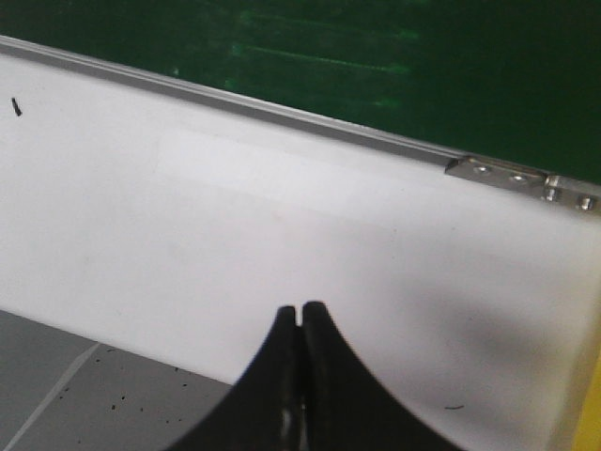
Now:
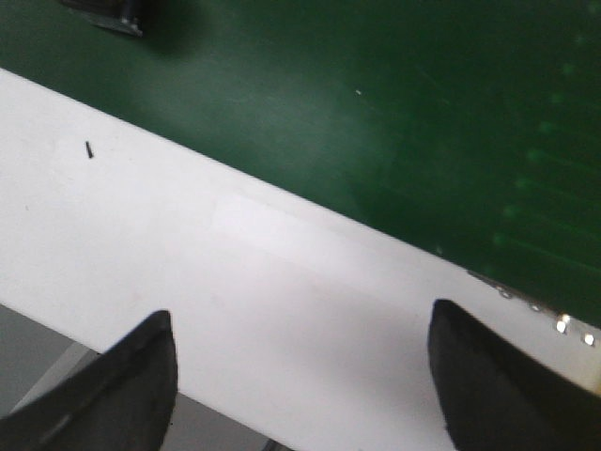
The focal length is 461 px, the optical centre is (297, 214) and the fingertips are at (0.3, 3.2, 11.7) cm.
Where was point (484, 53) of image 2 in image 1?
out of view
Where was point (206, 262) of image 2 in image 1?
[156, 209]
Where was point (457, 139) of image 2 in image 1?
out of view
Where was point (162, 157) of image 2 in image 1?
[94, 101]
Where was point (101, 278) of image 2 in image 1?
[46, 245]
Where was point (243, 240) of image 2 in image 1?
[194, 178]
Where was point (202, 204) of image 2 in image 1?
[143, 146]
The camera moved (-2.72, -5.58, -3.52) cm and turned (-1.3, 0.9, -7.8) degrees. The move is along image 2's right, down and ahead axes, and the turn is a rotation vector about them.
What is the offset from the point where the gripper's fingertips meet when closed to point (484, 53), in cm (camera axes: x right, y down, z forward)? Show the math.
In image 1: out of view, so can't triangulate
Depth ≈ 23.3 cm
Right of the camera ≈ 9.3 cm
Down from the camera ≈ -8.1 cm
From the fingertips = (right, down, depth) − fingertips = (9.3, -8.1, 23.3) − (0.3, 3.2, 11.7) = (9.0, -11.3, 11.6) cm
Between the fingers? no
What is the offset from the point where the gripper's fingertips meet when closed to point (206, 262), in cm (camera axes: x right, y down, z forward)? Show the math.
In image 1: (156, 209)
Lens distortion: small
Without the rotation = (156, 209) rotated by (1.3, -0.9, 7.8) degrees = (151, 179)
Parallax in y = 179 − 262 = -83 px
Pixels from centre = 179 − 214 = -35 px
Depth = (focal length × move down − pixels from centre × move ahead) / parallax = (461 × (-5.58) − (-35) × (-3.52)) / (-83) = (-2572.38 − 123.2) / (-83) = -2695.58 / (-83) = 32.5 cm
Right of the camera = (x − centre x) × depth / focal length = (206 − 297) × 32.5 / 461 = -6.4 cm
Down from the camera = (y − centre y) × depth / focal length = (262 − 214) × 32.5 / 461 = 3.4 cm
From the fingertips = (right, down, depth) − fingertips = (-6.4, 3.4, 32.5) − (0.3, 3.2, 11.7) = (-6.7, 0.2, 20.8) cm
Between the fingers? no
